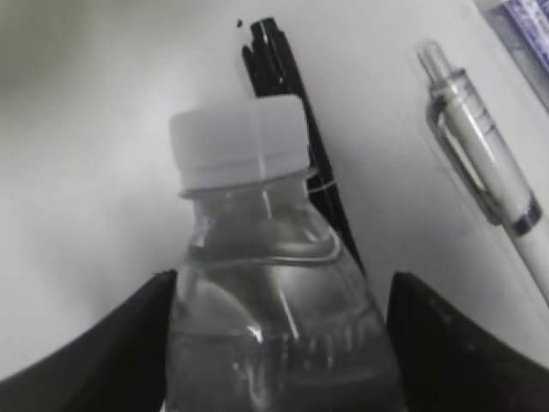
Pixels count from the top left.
Prompt: For someone opposite the camera, to bring the black pen at column 328, row 196 closer to the white cap at column 236, row 142, should I say move it to your right or left?
Response: Right

Prompt: Pulling a string tight with the white cap at column 236, row 142 as the anchor and the black pen at column 328, row 196 as the far end, which way does it stretch in the image, left or right?
Response: Right

